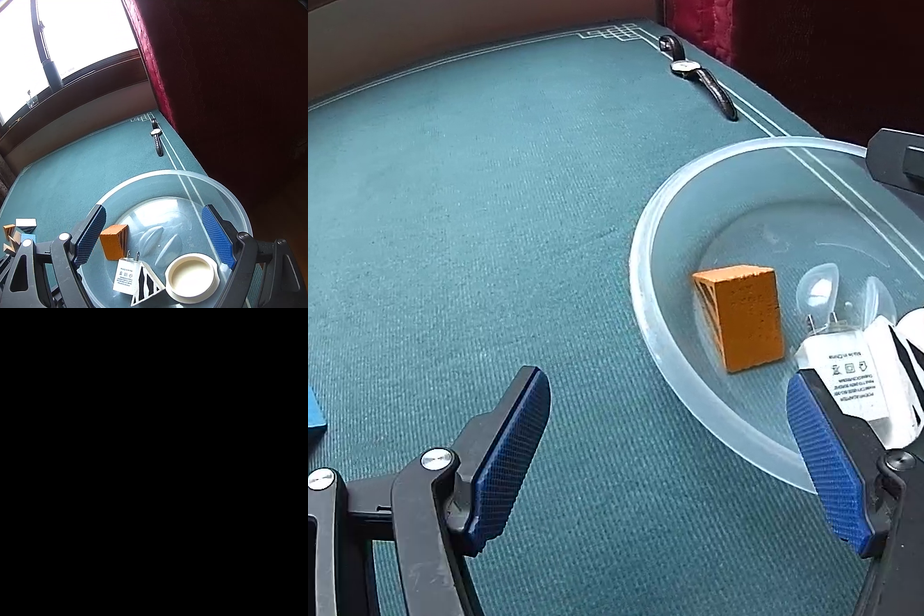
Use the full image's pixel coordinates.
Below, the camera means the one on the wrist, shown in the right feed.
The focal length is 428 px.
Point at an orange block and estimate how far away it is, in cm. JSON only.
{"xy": [741, 316], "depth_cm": 18.8}
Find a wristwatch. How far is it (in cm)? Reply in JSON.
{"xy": [699, 78], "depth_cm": 37.7}
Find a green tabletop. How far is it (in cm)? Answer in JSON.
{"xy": [443, 220], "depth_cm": 25.0}
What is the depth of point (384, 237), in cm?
23.7
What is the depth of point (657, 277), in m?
0.193
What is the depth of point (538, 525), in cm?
13.7
